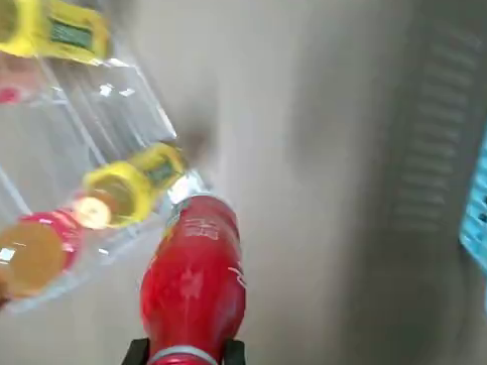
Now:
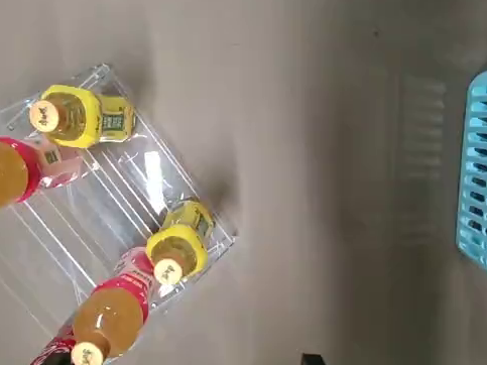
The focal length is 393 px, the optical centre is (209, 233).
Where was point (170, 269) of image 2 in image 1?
[93, 210]
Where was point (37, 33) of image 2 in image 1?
out of view
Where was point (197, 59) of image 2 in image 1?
out of view
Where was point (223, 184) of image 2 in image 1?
[202, 129]
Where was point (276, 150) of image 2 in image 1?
[266, 98]
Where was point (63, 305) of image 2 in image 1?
hidden
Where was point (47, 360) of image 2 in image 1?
on the gripper
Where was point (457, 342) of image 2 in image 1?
[440, 345]
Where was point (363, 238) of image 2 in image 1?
[352, 214]
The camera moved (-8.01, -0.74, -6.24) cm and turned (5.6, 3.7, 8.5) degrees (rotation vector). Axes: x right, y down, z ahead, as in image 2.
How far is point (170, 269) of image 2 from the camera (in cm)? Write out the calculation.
Same point in image 1: (93, 210)
Lens distortion: small
With the camera's turn undone = (93, 210) rotated by (-5.6, -3.7, -8.5) degrees = (65, 268)
Shift in x = 65 - 170 = -105 px
Pixels from centre = 65 - 209 = -144 px
Depth = (focal length * move right - pixels from centre * move ahead) / shift = (393 * (-8.01) - (-144) * (-6.24)) / (-105) = (-3147.93 - 898.56) / (-105) = -4046.49 / (-105) = 38.5 cm
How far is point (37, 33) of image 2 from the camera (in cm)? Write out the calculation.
Same point in image 1: out of view, so can't triangulate
Depth by eye: about 54.3 cm
